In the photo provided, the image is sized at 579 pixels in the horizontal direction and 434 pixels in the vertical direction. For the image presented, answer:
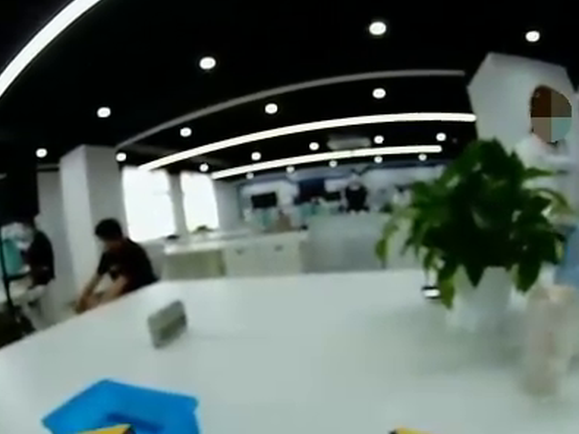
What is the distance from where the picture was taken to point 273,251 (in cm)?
267.3

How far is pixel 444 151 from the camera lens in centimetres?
476.3

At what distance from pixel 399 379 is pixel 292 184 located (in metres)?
4.889

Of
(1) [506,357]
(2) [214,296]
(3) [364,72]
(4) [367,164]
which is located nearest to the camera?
(1) [506,357]

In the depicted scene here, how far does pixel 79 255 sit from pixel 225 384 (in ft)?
13.518

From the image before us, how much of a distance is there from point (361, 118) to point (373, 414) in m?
4.445

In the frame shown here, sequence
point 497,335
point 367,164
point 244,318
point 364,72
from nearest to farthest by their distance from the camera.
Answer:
point 497,335 < point 244,318 < point 364,72 < point 367,164

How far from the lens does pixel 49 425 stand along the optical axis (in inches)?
8.19

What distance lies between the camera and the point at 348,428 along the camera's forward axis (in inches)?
11.17

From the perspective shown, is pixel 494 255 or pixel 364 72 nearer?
pixel 494 255

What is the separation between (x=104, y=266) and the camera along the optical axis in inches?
76.16

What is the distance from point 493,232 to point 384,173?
15.781 ft

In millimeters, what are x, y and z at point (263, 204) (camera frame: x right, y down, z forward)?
(-407, -197, 4866)

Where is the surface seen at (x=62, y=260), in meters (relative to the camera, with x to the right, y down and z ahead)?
(-3.254, 0.472, 3.606)

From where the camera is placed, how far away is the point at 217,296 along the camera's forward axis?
3.091 feet

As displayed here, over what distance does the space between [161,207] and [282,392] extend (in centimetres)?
534.4

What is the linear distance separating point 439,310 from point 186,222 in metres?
4.798

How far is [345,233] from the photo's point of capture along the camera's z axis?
1.644 meters

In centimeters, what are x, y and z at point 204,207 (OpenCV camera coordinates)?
(-143.3, -18.6, 518.2)

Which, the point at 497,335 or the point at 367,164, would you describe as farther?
the point at 367,164

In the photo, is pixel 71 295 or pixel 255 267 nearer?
pixel 255 267

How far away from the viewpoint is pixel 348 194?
4.864 m

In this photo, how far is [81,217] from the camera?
136.33 inches
